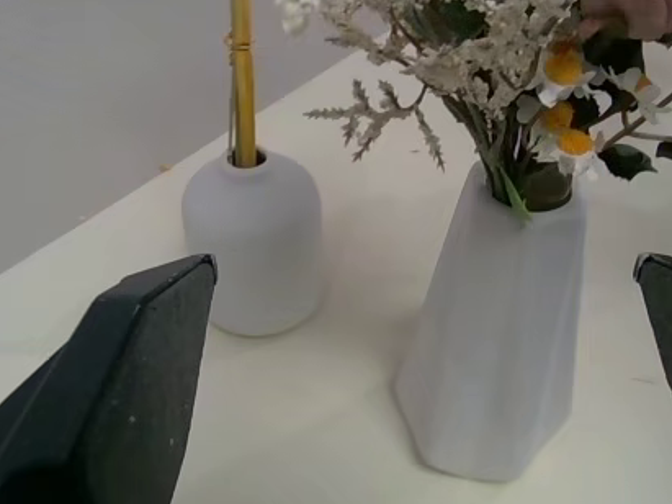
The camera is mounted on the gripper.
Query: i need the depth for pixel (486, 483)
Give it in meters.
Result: 0.318m
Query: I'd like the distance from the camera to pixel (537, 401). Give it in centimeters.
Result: 28.5cm
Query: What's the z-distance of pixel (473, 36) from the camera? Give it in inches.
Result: 6.4in
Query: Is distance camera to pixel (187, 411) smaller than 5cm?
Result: no
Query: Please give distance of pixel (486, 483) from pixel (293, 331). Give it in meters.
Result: 0.139m
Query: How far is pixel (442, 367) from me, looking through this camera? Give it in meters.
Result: 0.283m
